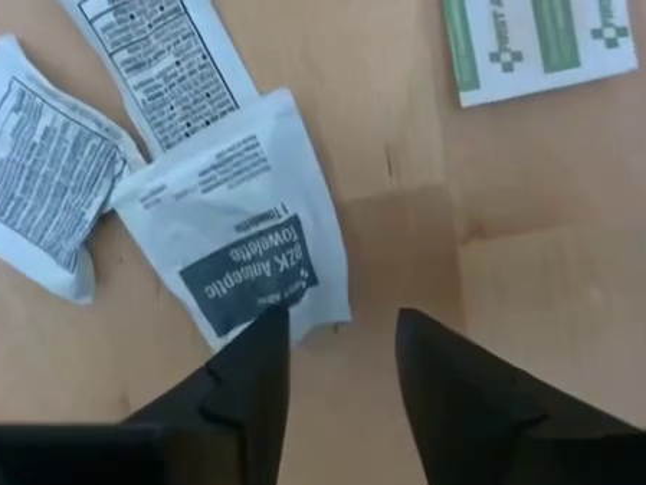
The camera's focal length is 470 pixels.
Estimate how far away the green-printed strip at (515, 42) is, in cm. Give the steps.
Physical span ≈ 3.5 cm
Edge pixels: (453, 54), (629, 22)
Span in pixels = √((629 - 453)² + (54 - 22)²) = 179 px
Depth = focal length · physical span / span in pixels = 470 · 3.5 / 179 = 9.2 cm
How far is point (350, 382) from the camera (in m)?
0.114
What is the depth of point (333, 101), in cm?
10.2
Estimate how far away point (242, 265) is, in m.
0.112
